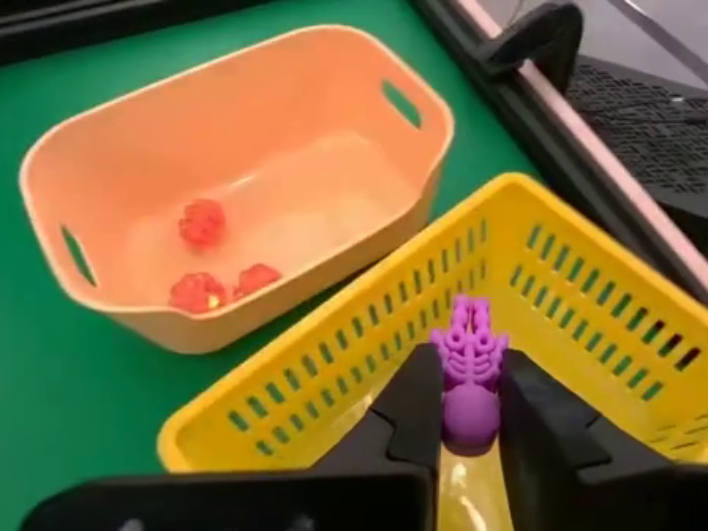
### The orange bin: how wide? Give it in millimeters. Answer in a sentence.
The estimated width of the orange bin is 155 millimeters.

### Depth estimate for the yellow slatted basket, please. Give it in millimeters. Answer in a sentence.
The distance from the camera to the yellow slatted basket is 197 millimeters.

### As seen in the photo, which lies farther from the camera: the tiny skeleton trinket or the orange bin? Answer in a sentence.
Seen from the camera, of the tiny skeleton trinket and the orange bin the further one is the orange bin.

